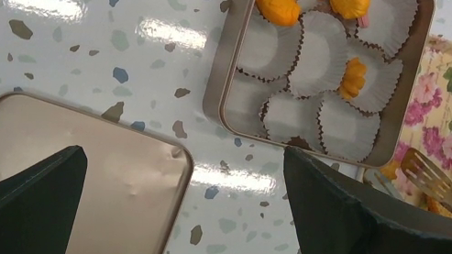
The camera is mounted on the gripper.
The lid near column 119, row 193 lies to the gripper's left.
Relative to the camera, the lid near column 119, row 193 sits at a depth of 333 millimeters.
